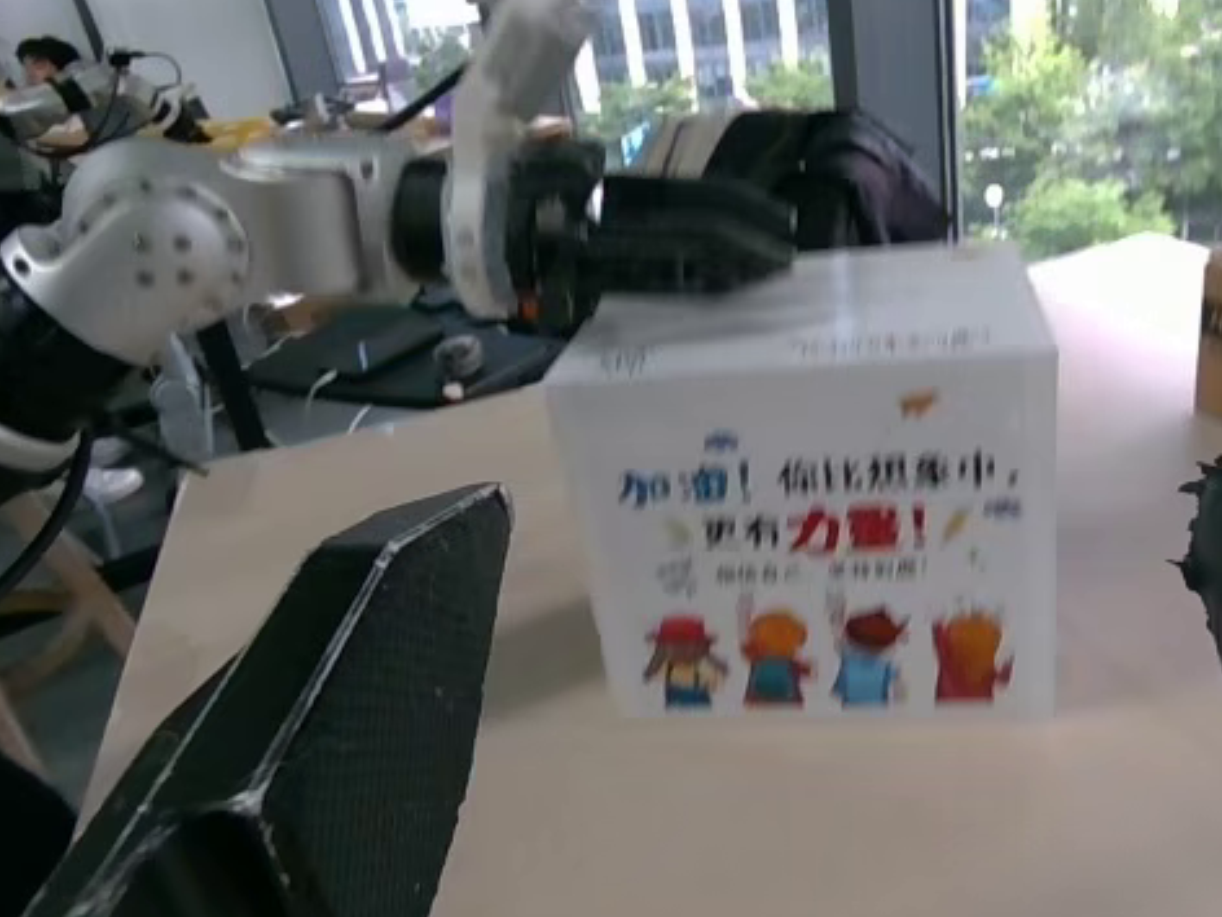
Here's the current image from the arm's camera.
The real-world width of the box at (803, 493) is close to 6 in.
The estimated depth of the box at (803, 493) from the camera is 13 in.
